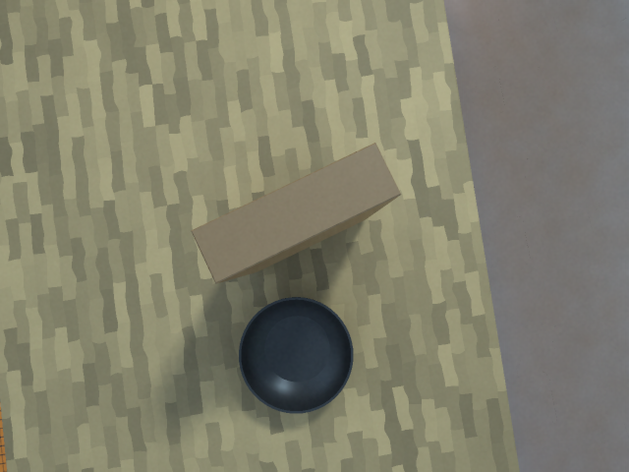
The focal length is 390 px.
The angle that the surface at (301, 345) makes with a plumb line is 90°.
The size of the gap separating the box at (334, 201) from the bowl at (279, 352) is 34 millimetres.
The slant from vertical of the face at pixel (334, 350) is 58°.
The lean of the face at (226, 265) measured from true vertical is 90°.
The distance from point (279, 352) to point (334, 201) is 220 millimetres.
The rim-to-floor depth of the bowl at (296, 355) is 25 millimetres.
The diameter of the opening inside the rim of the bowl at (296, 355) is 106 millimetres.
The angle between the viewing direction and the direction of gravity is 3°.
